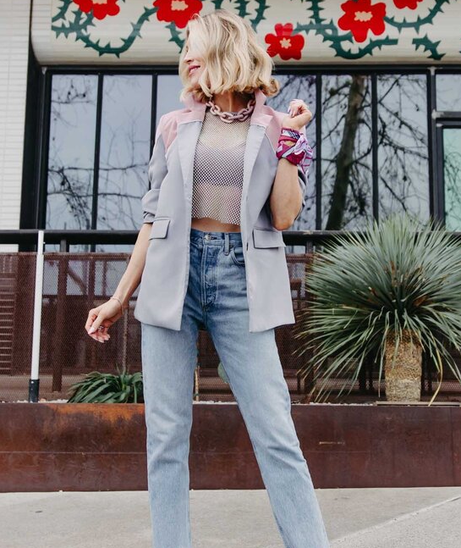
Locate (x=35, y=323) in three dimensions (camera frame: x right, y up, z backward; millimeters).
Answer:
(-1226, -310, -4098)

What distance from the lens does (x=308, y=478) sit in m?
1.83

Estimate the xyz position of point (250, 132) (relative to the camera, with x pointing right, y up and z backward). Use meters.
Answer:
(0.06, 0.42, -1.94)

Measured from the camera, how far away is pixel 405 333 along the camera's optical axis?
3.78m

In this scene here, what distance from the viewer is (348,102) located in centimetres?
747

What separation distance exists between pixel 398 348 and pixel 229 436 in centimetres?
113

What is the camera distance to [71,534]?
2.94 meters

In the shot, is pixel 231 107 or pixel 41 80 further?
pixel 41 80

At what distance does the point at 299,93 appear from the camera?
7554mm

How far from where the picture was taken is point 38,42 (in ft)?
23.7

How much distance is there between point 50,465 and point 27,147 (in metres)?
4.48

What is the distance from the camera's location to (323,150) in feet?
24.6

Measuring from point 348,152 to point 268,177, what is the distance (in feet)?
18.9

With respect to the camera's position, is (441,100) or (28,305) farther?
(441,100)

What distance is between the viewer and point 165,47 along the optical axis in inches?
283

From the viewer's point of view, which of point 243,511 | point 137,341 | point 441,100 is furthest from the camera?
point 441,100

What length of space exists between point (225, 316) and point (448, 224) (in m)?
5.77

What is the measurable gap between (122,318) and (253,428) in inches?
96.4

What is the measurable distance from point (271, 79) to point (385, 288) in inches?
82.8

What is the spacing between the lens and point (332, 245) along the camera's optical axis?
4.30m

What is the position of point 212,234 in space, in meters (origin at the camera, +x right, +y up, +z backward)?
(-0.05, 0.12, -1.93)

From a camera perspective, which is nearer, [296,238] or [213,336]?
[213,336]

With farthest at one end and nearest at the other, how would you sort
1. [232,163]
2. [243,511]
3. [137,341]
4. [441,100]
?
[441,100]
[137,341]
[243,511]
[232,163]
